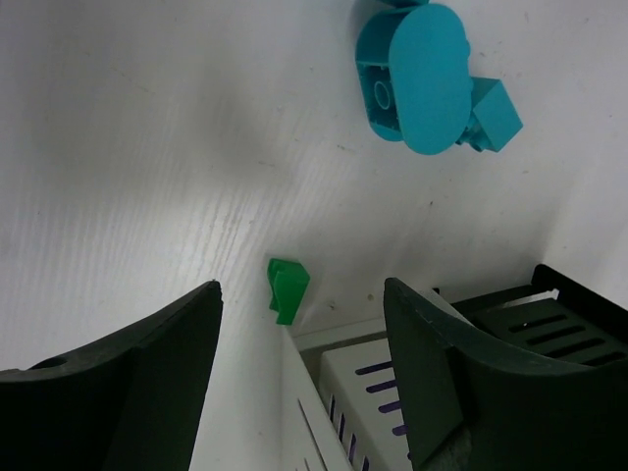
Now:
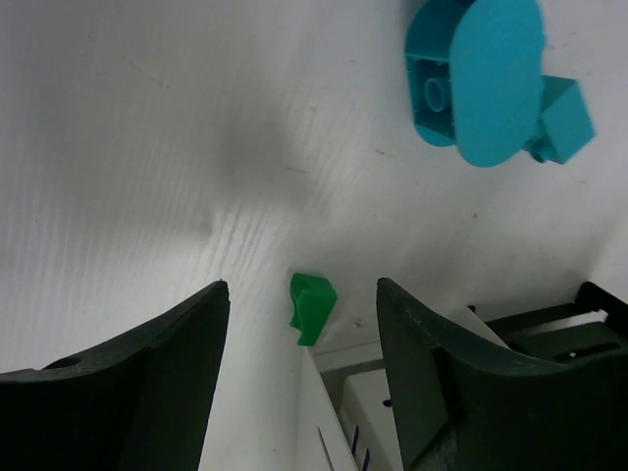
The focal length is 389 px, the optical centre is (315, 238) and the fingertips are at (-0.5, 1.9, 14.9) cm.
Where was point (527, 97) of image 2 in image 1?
[459, 95]
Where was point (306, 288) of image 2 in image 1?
[281, 270]
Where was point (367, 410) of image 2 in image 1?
[341, 379]
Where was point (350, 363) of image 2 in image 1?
[327, 342]
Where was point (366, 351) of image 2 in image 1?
[342, 332]
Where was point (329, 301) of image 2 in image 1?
[303, 284]
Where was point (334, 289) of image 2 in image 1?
[308, 273]
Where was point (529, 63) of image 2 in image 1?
[457, 66]
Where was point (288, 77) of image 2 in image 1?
[257, 82]
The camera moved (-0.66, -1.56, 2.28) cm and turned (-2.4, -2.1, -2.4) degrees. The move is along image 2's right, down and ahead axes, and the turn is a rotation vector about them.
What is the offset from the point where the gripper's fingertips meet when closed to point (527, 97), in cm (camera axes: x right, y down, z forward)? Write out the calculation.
Same point in image 1: (459, 95)
Lens distortion: small
Without the rotation = (459, 95) rotated by (2.4, 2.1, 2.4) degrees = (484, 81)
Parallax in x = 484 - 527 = -43 px
Pixels from centre = 484 - 315 = 169 px
Depth = (focal length · move right - pixels from centre · move ahead) / parallax = (389 · (-0.66) - 169 · 2.28) / (-43) = (-256.74 - 385.32) / (-43) = -642.06 / (-43) = 14.9 cm
Right of the camera = (x - centre x) · depth / focal length = (527 - 315) · 14.9 / 389 = 8.1 cm
Down from the camera = (y - centre y) · depth / focal length = (97 - 238) · 14.9 / 389 = -5.4 cm
Offset = (right, down, depth) - fingertips = (8.1, -5.4, 14.9) - (-0.5, 1.9, 14.9) = (8.6, -7.3, 0.0) cm
Between the fingers? no
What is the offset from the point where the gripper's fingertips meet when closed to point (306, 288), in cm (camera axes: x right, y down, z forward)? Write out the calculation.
Same point in image 1: (281, 270)
Lens distortion: small
Without the rotation = (281, 270) rotated by (2.4, 2.1, 2.4) degrees = (294, 252)
Parallax in y = 252 - 288 = -36 px
Pixels from centre = 252 - 238 = 14 px
Depth = (focal length · move down - pixels from centre · move ahead) / parallax = (389 · (-1.56) - 14 · 2.28) / (-36) = (-606.84 - 31.92) / (-36) = -638.76 / (-36) = 17.7 cm
Right of the camera = (x - centre x) · depth / focal length = (306 - 315) · 17.7 / 389 = -0.4 cm
Down from the camera = (y - centre y) · depth / focal length = (288 - 238) · 17.7 / 389 = 2.3 cm
Offset = (right, down, depth) - fingertips = (-0.4, 2.3, 17.7) - (-0.5, 1.9, 14.9) = (0.1, 0.4, 2.8) cm
Between the fingers? no
